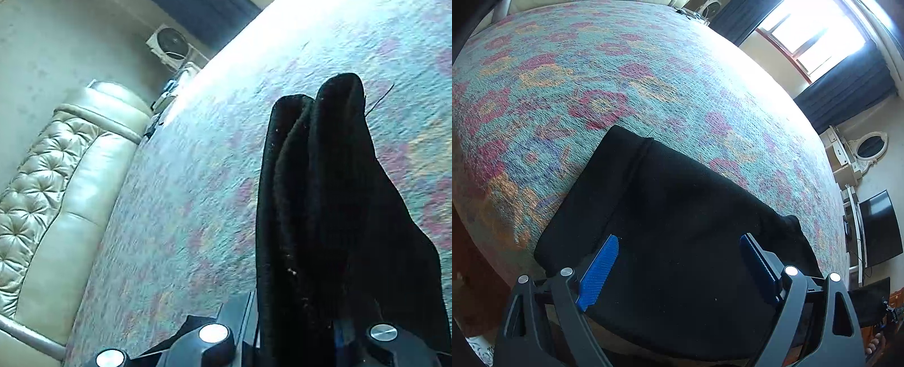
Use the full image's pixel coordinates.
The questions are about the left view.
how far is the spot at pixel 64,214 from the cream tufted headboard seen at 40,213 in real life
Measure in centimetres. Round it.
13 cm
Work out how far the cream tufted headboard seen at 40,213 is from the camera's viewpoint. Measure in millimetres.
1557 mm
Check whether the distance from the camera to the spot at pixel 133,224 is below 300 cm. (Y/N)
Y
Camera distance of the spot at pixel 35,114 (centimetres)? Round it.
203 cm
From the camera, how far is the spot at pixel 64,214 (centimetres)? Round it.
161 cm
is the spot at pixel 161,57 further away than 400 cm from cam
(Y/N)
N
